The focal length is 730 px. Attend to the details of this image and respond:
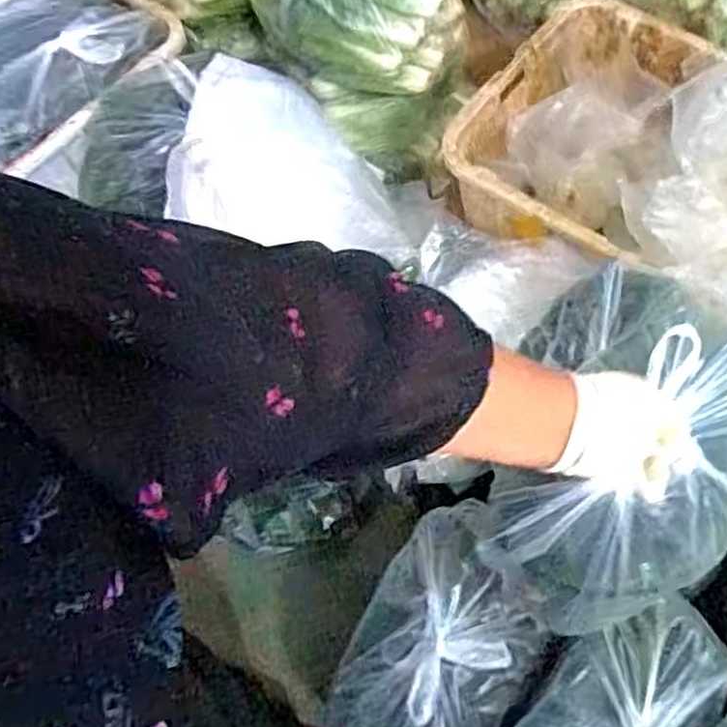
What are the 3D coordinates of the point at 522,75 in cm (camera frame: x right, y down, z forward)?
(28.0, -50.5, 118.9)

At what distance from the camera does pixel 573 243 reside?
1059mm

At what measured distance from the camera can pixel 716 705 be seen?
0.790 metres

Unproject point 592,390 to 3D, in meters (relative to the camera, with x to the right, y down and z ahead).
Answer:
(0.157, 0.014, 0.486)

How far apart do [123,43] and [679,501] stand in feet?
3.772

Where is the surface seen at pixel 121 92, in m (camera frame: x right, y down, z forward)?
(-0.384, -0.449, 1.192)

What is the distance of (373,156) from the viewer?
4.626 ft

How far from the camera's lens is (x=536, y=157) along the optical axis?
121.8cm

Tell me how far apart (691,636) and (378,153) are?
985 millimetres

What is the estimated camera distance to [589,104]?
3.812 ft

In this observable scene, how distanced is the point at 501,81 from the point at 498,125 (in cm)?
8.0

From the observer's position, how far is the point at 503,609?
2.793ft

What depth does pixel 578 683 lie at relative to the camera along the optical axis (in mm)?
770

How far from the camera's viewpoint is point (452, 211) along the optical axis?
124.4cm

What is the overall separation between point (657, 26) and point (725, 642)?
998 mm

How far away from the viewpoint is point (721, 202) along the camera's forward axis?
1003 millimetres
